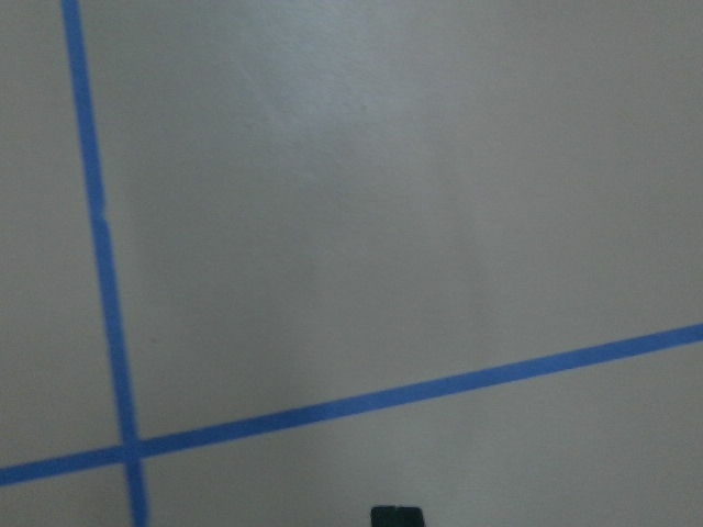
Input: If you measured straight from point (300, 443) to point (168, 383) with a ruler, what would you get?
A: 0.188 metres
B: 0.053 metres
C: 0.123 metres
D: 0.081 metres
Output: D: 0.081 metres
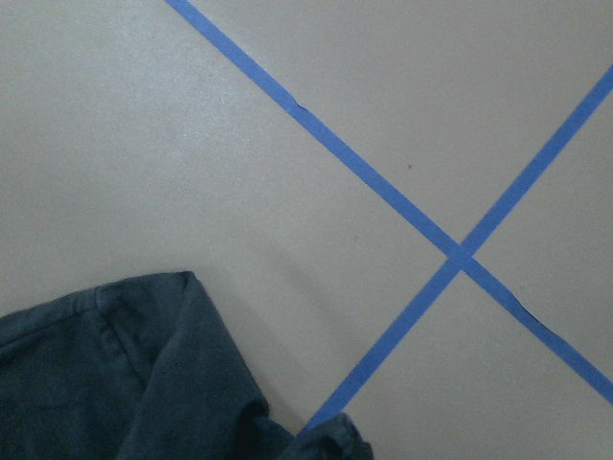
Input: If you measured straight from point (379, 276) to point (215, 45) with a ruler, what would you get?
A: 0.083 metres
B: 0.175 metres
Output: B: 0.175 metres
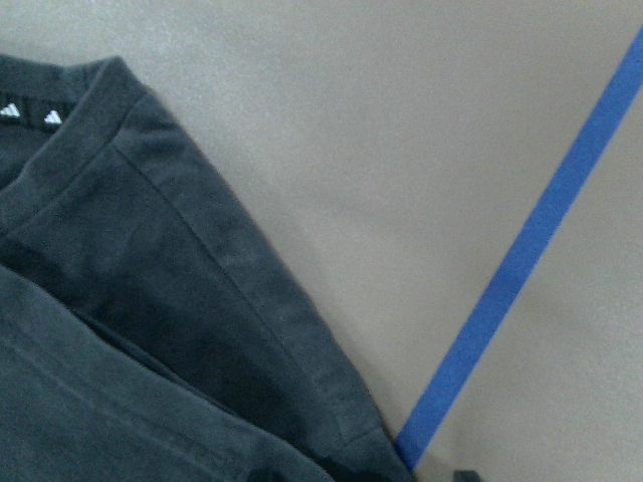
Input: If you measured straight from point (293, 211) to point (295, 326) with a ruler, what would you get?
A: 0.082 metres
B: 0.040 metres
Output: B: 0.040 metres
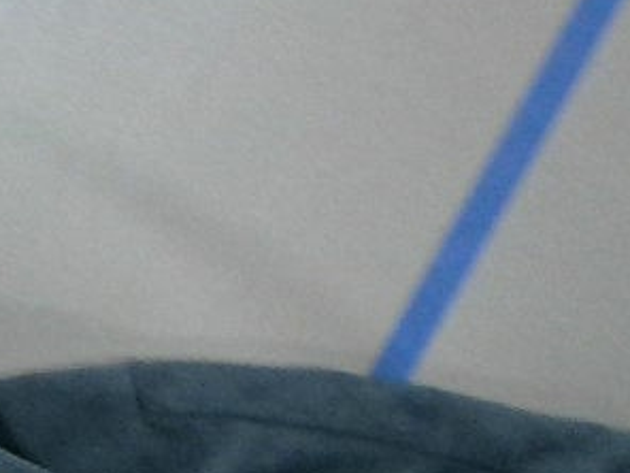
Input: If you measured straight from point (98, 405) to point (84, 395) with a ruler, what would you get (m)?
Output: 0.005 metres
